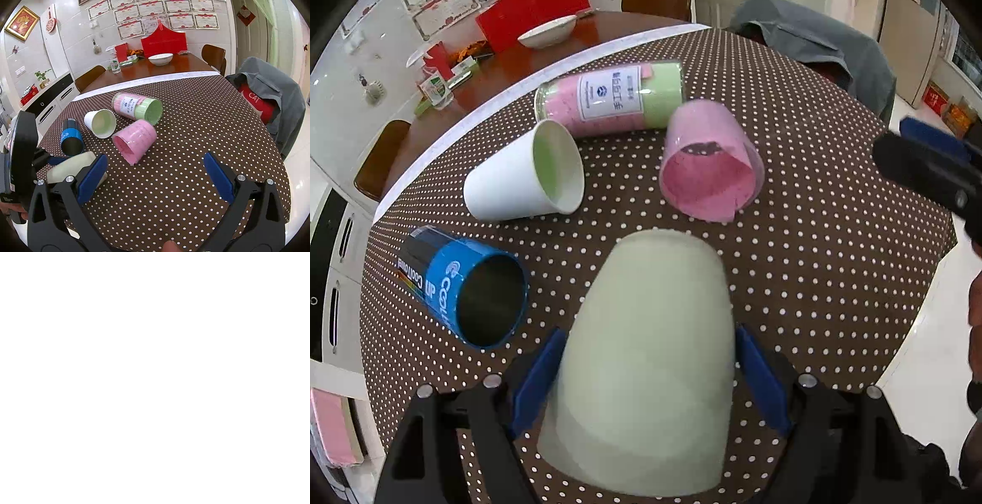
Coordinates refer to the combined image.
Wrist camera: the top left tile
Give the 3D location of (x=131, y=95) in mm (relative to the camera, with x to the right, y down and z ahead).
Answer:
(-62, -61, 298)

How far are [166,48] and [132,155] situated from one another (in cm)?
104.4

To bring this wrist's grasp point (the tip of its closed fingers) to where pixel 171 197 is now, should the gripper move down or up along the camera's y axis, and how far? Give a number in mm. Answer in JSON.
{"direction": "down", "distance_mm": 87}

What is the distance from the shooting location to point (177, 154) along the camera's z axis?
22.2cm

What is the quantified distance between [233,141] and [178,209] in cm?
17.5

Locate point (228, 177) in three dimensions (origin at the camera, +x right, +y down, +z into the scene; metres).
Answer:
(0.052, 0.042, 0.067)

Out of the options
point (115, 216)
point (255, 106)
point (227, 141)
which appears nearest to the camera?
point (115, 216)

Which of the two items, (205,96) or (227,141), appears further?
(205,96)

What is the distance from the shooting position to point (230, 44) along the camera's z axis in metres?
0.999

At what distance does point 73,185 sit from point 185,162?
0.615 ft

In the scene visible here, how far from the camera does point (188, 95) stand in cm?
37.6

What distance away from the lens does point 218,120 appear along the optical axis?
0.871ft

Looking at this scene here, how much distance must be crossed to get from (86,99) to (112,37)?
964mm

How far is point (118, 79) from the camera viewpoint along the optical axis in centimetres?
66.3

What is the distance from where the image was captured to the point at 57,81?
40.87 inches

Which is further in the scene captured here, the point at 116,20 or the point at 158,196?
the point at 116,20

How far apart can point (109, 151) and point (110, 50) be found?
78.0 cm

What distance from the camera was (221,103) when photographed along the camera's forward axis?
0.309 m

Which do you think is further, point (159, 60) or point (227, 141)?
point (159, 60)

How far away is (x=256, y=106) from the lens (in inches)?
16.97

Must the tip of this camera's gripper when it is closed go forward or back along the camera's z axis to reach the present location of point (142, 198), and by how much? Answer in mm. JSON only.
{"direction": "forward", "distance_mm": 38}

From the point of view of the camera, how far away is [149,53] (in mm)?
1014

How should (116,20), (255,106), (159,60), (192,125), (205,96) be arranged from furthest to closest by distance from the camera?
(116,20)
(159,60)
(255,106)
(205,96)
(192,125)

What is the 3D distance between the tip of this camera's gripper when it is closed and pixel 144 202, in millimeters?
105

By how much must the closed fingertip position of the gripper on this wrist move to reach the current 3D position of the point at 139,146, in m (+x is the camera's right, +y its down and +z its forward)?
(-0.029, 0.010, 0.074)

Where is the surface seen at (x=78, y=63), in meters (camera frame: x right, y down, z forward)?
(-1.038, -0.745, 1.215)

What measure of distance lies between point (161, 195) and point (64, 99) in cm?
158.6
